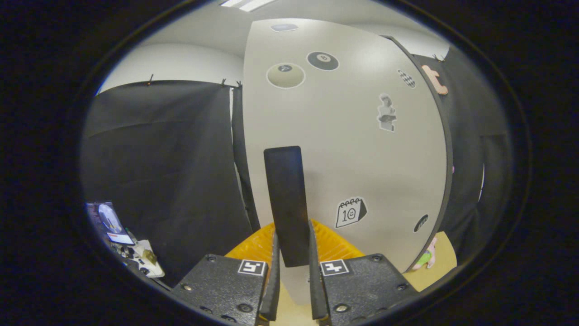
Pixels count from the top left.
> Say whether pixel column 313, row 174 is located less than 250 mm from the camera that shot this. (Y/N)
Y
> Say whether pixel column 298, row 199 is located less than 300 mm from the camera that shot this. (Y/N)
Y
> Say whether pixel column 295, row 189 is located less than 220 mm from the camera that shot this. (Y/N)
Y
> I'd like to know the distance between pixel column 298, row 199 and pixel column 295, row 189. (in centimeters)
1.1 cm
